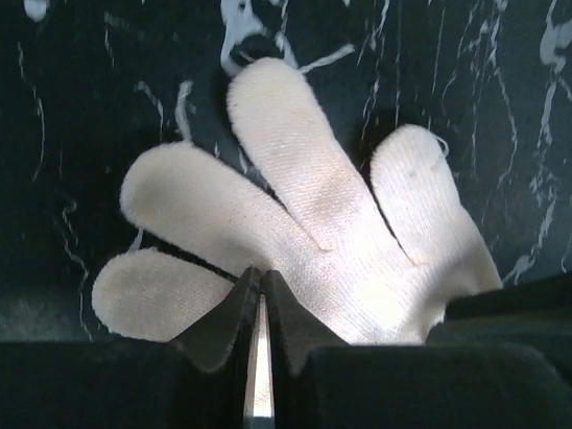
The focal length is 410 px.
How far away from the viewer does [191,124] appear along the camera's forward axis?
129mm

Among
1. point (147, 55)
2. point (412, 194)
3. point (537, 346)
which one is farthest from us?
point (412, 194)

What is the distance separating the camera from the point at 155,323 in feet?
0.453

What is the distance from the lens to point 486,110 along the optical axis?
6.68 inches

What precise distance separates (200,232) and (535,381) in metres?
0.114

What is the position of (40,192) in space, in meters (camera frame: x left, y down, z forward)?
(0.073, -0.007, 0.117)

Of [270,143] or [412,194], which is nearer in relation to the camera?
[270,143]

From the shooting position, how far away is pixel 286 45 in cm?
13.3

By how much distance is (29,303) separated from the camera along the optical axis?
0.124m

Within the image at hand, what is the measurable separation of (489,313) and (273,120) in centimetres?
11.5

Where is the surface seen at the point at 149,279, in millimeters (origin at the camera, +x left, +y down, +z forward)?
(45, 22, 133)

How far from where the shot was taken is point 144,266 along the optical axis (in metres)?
0.132

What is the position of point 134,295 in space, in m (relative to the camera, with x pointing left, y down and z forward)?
(0.051, 0.027, 0.133)

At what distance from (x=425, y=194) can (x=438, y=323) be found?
0.060m

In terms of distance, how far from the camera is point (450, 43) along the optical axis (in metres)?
0.155

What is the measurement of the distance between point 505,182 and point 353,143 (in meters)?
0.080

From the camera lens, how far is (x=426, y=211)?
0.551 ft

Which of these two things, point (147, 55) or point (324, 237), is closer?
point (147, 55)

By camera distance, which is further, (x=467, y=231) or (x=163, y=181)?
(x=467, y=231)

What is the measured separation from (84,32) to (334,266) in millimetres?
113

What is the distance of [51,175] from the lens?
11.8 centimetres

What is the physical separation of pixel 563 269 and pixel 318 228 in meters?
0.148

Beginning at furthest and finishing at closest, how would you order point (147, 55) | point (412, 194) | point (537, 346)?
1. point (412, 194)
2. point (537, 346)
3. point (147, 55)
